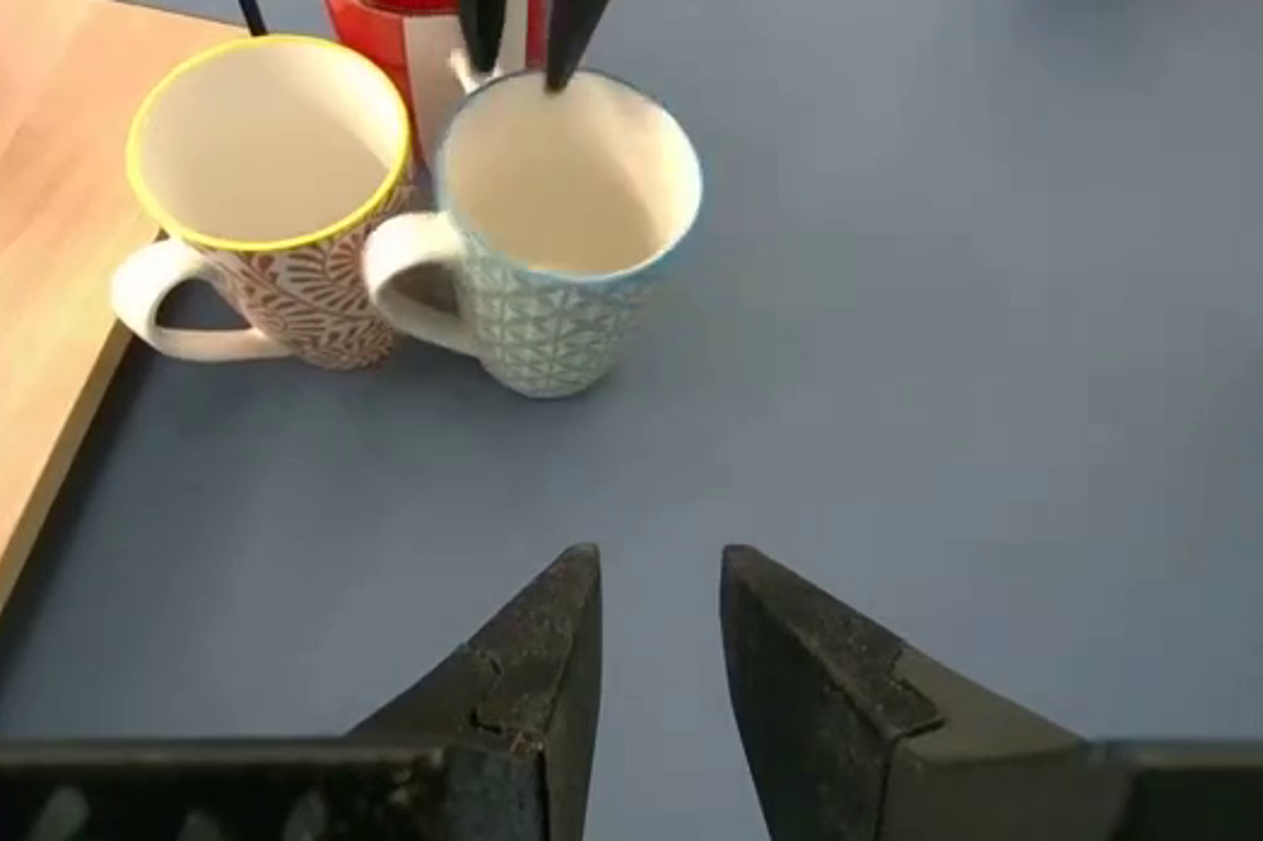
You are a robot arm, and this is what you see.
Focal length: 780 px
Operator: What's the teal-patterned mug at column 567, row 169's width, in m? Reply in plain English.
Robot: The real width of the teal-patterned mug at column 567, row 169 is roughly 0.077 m.
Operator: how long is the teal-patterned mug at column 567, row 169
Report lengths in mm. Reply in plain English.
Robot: The real-world length of the teal-patterned mug at column 567, row 169 comes to approximately 113 mm.
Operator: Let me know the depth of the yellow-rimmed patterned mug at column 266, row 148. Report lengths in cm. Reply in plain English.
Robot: The yellow-rimmed patterned mug at column 266, row 148 lies at roughly 27.0 cm from the camera.
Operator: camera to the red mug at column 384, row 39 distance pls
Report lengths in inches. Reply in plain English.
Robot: The red mug at column 384, row 39 has a depth from the camera of 11.1 in.
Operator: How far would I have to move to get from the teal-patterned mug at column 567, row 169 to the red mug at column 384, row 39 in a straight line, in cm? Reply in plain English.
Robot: The teal-patterned mug at column 567, row 169 and the red mug at column 384, row 39 are 8.7 cm apart.
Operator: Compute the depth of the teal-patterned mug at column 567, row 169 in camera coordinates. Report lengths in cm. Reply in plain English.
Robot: From where the picture was taken, the teal-patterned mug at column 567, row 169 is about 26.7 cm away.
